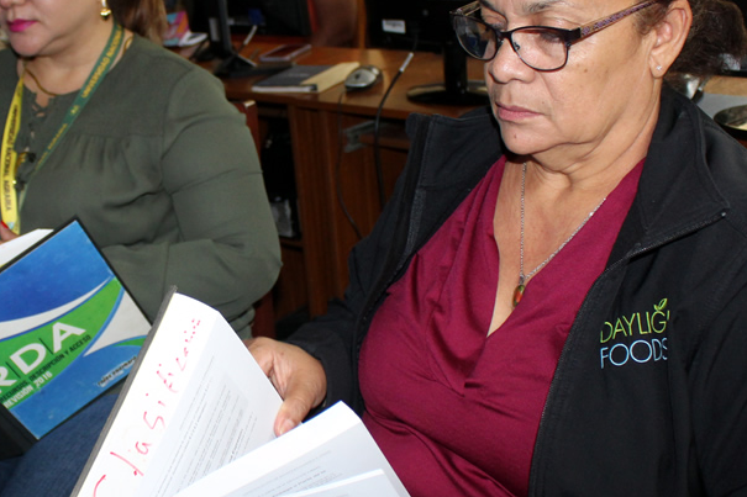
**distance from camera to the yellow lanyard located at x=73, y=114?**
175.9 cm

